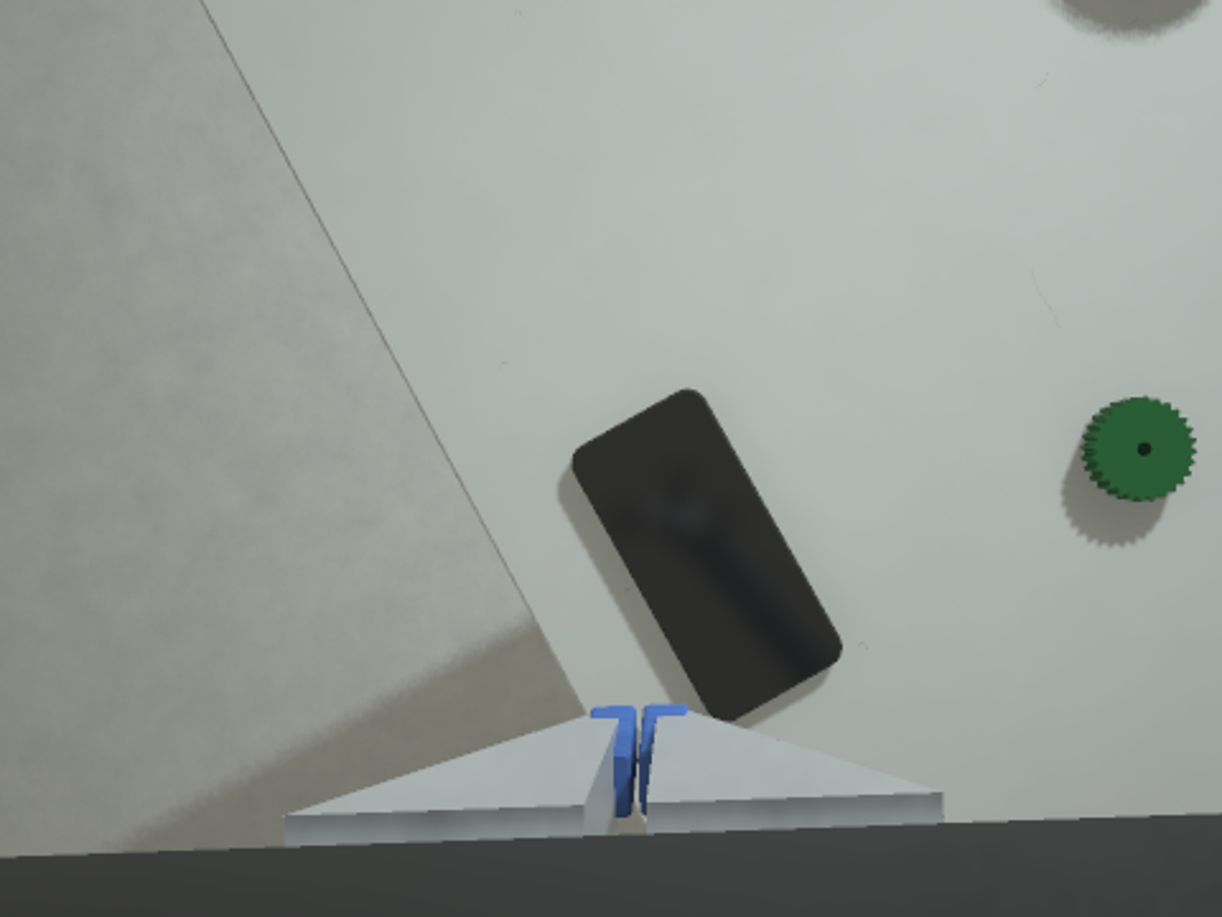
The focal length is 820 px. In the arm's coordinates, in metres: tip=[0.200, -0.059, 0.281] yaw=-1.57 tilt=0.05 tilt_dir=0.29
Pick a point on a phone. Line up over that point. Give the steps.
Phone: pixel (706, 556)
Where the gripper would land: (668, 554)
Offset right in the image ≈ 0.019 m
Offset up in the image ≈ -0.002 m
Image right, in the arm's axes = (cos(yaw), sin(yaw)) = (cos(-1.57), sin(-1.57)) = (0.001, -1.000)
Image up, in the arm's axes = (-sin(yaw), cos(yaw)) = (1.000, 0.001)
Move = offset right × image right + offset up × image up = 0.019 × (0.001, -1.000) + (-0.002) × (1.000, 0.001) = (-0.002, -0.019) m
Target = tip + move = (0.200, -0.059) + (-0.002, -0.019) = (0.198, -0.078) m
Distance to move = √((-0.002)² + (-0.019)²) = 0.019 m
Already lined up (within 0.02 m)? 0.019 < 0.02, so yes
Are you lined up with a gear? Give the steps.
Gear: pixel (1139, 449)
Where the gripper would land: (668, 554)
Offset right in the image ≈ 0.245 m
Offset up in the image ≈ 0.047 m
Image right, in the arm's axes = (cos(yaw), sin(yaw)) = (cos(-1.57), sin(-1.57)) = (0.001, -1.000)
Image up, in the arm's axes = (-sin(yaw), cos(yaw)) = (1.000, 0.001)
Move = offset right × image right + offset up × image up = 0.245 × (0.001, -1.000) + 0.047 × (1.000, 0.001) = (0.047, -0.245) m
Target = tip + move = (0.200, -0.059) + (0.047, -0.245) = (0.247, -0.304) m
Distance to move = √(0.047² + (-0.245)²) = 0.249 m
Lined up (within 0.02 m)? 0.249 ≥ 0.02, so no
